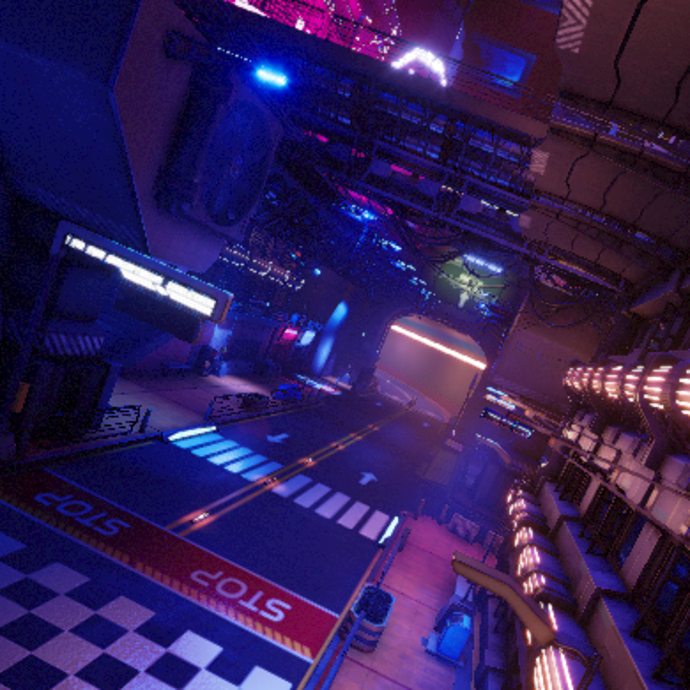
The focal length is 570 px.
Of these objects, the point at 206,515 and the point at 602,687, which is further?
the point at 206,515

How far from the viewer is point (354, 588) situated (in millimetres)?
17844

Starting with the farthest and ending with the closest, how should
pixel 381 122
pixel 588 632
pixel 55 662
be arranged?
1. pixel 381 122
2. pixel 55 662
3. pixel 588 632

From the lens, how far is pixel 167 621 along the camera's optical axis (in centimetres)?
1293

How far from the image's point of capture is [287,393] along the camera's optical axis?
4049 cm

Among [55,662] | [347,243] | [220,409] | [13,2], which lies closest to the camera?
[55,662]

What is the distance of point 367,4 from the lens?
2288 inches

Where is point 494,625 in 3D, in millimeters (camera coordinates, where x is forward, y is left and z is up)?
(16794, -4813, -9048)

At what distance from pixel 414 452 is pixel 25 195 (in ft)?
103

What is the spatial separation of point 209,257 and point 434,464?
2652cm

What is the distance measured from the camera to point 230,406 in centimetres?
3442

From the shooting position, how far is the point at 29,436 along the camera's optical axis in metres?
18.1

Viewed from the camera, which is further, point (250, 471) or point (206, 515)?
point (250, 471)

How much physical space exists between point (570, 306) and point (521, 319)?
3.32m

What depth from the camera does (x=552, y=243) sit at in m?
18.4

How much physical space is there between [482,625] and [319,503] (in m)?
9.15

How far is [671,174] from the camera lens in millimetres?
10120

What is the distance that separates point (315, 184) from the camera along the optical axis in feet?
85.1

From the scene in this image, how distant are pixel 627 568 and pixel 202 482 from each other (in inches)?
647

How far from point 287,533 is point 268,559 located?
2.53 m

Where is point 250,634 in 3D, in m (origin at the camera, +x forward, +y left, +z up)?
(13.53, 2.35, -7.26)

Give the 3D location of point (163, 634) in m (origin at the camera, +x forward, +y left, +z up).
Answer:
(12.46, 4.09, -6.60)

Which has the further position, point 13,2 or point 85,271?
point 85,271
